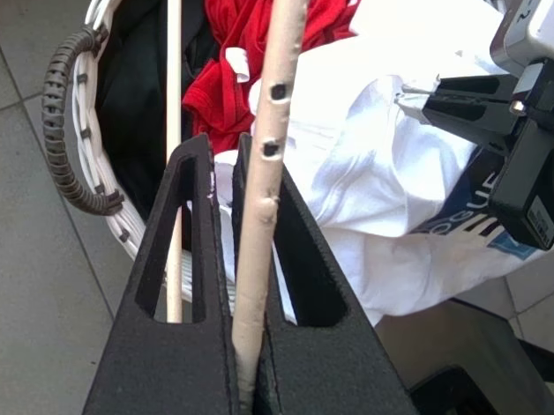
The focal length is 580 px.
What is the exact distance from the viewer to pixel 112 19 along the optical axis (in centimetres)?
41.7

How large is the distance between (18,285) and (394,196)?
48.9 cm

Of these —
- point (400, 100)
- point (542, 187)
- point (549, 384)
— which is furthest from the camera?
point (549, 384)

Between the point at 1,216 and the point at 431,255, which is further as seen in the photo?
the point at 1,216

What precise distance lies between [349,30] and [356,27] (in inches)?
0.63

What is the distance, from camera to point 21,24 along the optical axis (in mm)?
637

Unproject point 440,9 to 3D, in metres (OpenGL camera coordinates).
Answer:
(0.116, 0.145, -0.438)

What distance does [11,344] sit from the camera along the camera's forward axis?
0.669 metres

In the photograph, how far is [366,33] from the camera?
417 mm

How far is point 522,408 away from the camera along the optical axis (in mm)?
697

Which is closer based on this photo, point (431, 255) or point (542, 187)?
point (542, 187)

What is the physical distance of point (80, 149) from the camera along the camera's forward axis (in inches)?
15.03

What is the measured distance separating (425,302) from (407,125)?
0.148 metres

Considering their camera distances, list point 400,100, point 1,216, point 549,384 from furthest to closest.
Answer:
point 549,384 > point 1,216 > point 400,100

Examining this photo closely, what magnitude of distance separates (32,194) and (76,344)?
0.652ft

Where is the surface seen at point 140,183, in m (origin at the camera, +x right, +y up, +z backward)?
(-0.112, 0.020, -0.461)

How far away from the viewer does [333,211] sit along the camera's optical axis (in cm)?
38.1

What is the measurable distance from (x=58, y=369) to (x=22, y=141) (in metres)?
0.291

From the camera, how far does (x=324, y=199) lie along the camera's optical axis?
0.382 m

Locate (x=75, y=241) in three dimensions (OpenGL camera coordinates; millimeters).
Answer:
(-251, -43, -690)

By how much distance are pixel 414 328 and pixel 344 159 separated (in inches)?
11.64

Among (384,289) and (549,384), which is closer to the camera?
(384,289)

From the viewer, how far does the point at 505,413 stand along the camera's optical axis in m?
0.684
